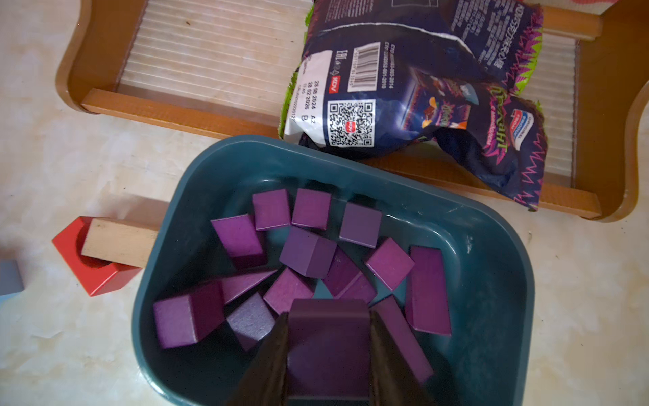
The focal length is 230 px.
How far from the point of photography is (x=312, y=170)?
17.9 centimetres

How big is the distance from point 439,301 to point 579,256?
152 millimetres

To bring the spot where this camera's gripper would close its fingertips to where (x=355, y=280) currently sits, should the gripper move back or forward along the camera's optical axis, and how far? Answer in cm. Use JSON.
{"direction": "forward", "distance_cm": 8.6}

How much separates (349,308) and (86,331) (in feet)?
0.861

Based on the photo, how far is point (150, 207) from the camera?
0.722ft

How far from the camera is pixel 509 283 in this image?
158mm

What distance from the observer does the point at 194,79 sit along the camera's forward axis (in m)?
0.239

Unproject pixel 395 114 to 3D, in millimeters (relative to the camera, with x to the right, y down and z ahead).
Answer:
(45, -49, 147)

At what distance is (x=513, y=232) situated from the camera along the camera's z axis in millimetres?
151

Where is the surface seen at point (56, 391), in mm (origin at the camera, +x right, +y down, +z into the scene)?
(-230, 156, 194)

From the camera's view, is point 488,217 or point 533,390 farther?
point 533,390

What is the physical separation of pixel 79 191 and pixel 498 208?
0.409 m

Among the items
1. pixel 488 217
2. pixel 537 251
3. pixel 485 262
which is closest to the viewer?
pixel 488 217

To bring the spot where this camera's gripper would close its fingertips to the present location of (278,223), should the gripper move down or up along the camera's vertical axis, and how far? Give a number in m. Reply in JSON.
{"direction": "up", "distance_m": 0.029}

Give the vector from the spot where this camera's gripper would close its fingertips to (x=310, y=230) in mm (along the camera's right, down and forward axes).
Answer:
(-13, -23, 98)

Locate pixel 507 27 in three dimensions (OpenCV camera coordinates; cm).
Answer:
(16.0, -13.7, 19.9)

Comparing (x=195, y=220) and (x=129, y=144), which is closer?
(x=195, y=220)

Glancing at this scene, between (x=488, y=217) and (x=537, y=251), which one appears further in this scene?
(x=537, y=251)

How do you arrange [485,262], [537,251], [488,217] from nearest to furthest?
[488,217]
[485,262]
[537,251]

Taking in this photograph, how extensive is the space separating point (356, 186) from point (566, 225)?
0.700 feet

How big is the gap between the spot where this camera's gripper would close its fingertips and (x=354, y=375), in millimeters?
21

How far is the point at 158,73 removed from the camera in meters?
0.239

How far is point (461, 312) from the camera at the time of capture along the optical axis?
0.197m

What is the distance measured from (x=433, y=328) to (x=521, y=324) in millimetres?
57

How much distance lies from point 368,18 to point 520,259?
193 millimetres

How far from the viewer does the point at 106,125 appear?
23.2 cm

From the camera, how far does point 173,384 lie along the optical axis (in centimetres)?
14.0
